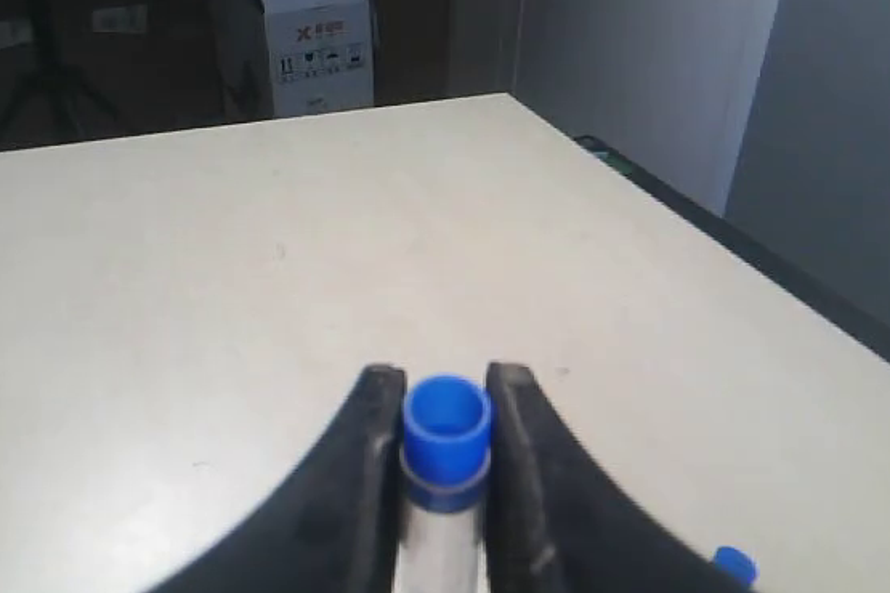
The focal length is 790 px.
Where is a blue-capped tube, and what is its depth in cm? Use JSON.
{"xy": [446, 412], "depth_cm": 10.7}
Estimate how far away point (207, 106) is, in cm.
172.2
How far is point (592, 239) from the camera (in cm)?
59.8
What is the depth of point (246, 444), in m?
0.401
